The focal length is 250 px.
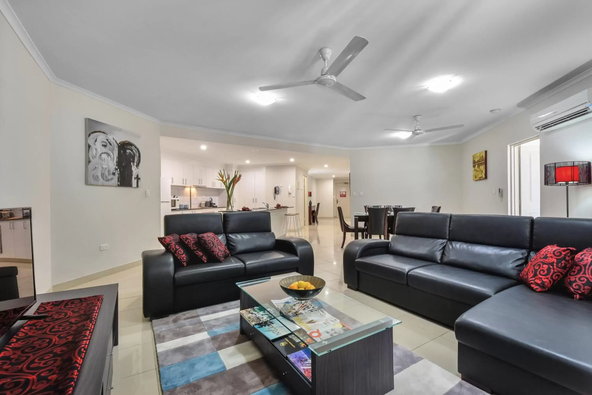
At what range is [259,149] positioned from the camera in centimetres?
658

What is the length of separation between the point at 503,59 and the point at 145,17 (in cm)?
353

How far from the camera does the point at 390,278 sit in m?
2.47

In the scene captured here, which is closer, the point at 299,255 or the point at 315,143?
the point at 299,255

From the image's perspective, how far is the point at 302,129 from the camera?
17.7 feet

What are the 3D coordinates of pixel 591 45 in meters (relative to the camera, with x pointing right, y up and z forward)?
(2.94, 1.51, 2.47)

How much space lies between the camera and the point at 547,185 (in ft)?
10.5

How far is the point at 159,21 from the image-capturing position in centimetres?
207

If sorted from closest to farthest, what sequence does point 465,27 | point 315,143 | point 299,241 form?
point 465,27 → point 299,241 → point 315,143

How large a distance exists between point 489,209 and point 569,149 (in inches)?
94.8

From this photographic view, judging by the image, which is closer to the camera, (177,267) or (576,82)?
(177,267)

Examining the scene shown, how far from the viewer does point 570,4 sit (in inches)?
75.5

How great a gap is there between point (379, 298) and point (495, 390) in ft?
4.40

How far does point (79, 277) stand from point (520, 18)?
5415mm

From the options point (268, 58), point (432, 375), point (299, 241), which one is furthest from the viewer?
point (299, 241)

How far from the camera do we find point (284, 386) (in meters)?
1.45

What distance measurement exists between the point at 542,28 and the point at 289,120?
3.44 m

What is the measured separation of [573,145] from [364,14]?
11.2 feet

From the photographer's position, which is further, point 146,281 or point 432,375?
point 146,281

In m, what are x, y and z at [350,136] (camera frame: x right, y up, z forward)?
(1.33, 1.48, 6.07)

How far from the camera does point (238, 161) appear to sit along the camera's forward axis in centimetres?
855

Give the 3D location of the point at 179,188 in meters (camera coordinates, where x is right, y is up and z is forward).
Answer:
(-3.69, 0.29, 7.87)

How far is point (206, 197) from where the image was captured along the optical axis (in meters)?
8.84
